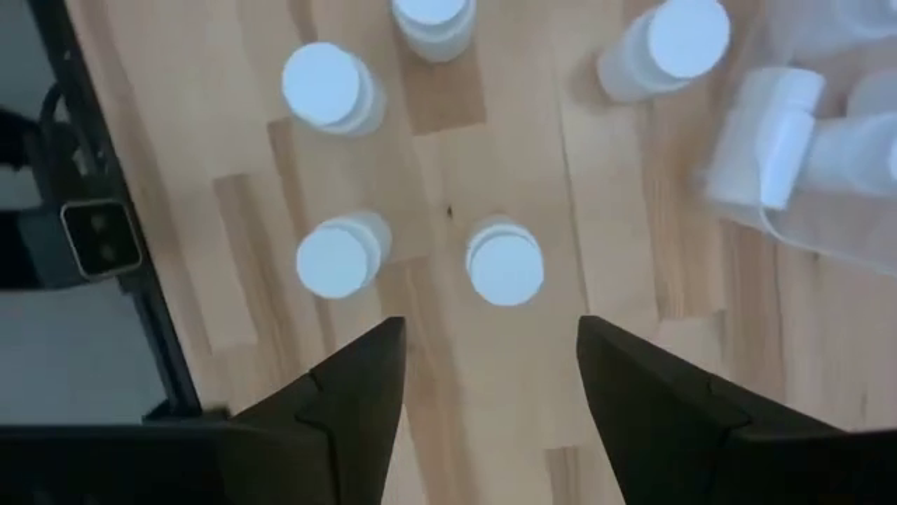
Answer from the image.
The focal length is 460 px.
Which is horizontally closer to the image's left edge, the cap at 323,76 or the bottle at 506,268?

the cap

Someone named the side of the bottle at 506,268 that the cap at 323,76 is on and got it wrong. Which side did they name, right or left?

right

